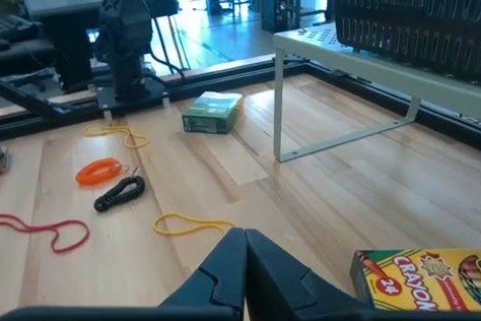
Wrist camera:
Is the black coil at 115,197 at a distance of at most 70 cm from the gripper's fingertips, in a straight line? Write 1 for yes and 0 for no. 1
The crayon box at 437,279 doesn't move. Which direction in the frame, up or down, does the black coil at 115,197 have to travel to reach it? down
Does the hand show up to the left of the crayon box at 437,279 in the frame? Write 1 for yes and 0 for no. 1
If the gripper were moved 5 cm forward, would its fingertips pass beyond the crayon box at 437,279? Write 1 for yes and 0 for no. 0
